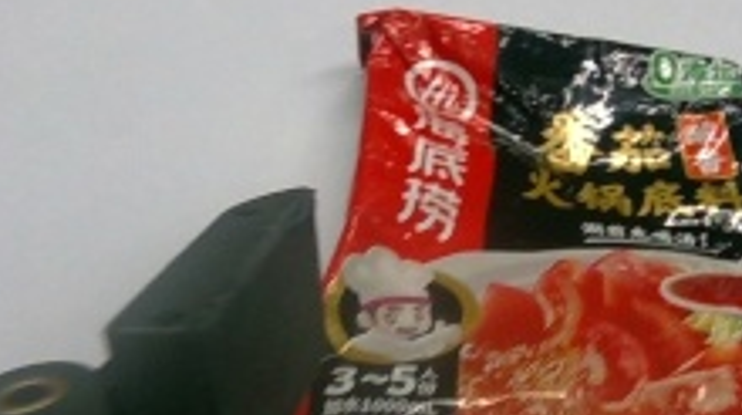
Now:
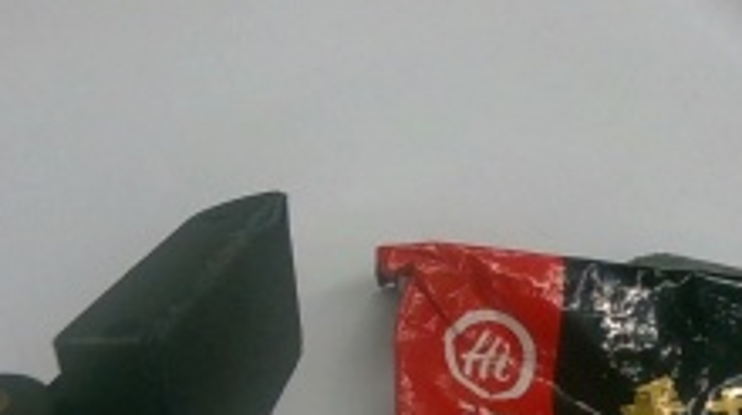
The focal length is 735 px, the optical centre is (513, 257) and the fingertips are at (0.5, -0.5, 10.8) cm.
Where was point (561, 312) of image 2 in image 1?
[498, 65]
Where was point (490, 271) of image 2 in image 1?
[443, 32]
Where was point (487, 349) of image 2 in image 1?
[439, 88]
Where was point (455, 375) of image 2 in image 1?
[413, 98]
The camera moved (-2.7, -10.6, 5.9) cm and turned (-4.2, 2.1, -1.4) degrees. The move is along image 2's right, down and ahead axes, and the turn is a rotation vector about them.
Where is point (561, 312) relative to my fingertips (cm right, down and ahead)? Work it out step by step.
Match in image 1: (498, 65)
Lens distortion: small
With the camera's turn undone = (498, 65) rotated by (4.2, -2.1, 1.4) degrees = (476, 5)
Parallax in y = 5 - 312 = -307 px
Pixels from centre = 5 - 257 = -252 px
Depth = (focal length × move down - pixels from centre × move ahead) / parallax = (735 × (-10.6) - (-252) × 5.9) / (-307) = (-7791 - (-1486.8)) / (-307) = -6304.2 / (-307) = 20.5 cm
Right of the camera = (x - centre x) × depth / focal length = (561 - 513) × 20.5 / 735 = 1.3 cm
Down from the camera = (y - centre y) × depth / focal length = (312 - 257) × 20.5 / 735 = 1.5 cm
Offset = (right, down, depth) - fingertips = (1.3, 1.5, 20.5) - (0.5, -0.5, 10.8) = (0.8, 2.0, 9.7) cm
If I closed now, would that point be between the fingertips? no
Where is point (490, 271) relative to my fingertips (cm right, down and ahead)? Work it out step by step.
Match in image 1: (443, 32)
Lens distortion: small
With the camera's turn undone = (443, 32) rotated by (4.2, -2.1, 1.4) degrees = (420, -32)
Parallax in y = -32 - 271 = -303 px
Pixels from centre = -32 - 257 = -289 px
Depth = (focal length × move down - pixels from centre × move ahead) / parallax = (735 × (-10.6) - (-289) × 5.9) / (-303) = (-7791 - (-1705.1)) / (-303) = -6085.9 / (-303) = 20.1 cm
Right of the camera = (x - centre x) × depth / focal length = (490 - 513) × 20.1 / 735 = -0.6 cm
Down from the camera = (y - centre y) × depth / focal length = (271 - 257) × 20.1 / 735 = 0.4 cm
Offset = (right, down, depth) - fingertips = (-0.6, 0.4, 20.1) - (0.5, -0.5, 10.8) = (-1.1, 0.9, 9.3) cm
If I closed now, would that point be between the fingertips? no
